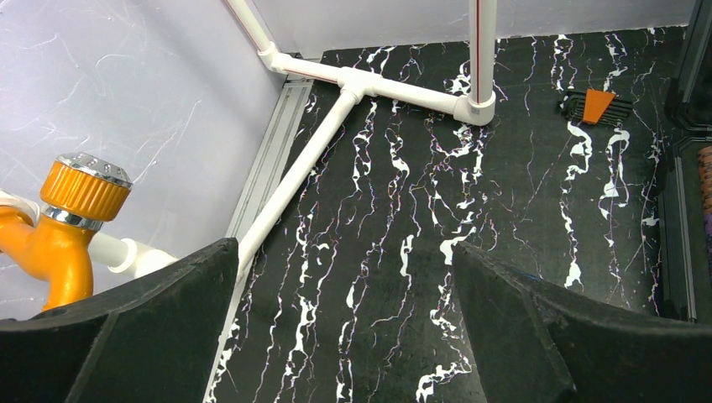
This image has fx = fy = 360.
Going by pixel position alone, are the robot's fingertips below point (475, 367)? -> no
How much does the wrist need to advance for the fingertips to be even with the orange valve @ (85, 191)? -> 4.2cm
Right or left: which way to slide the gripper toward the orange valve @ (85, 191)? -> left
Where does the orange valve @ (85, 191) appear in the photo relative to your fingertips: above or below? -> above
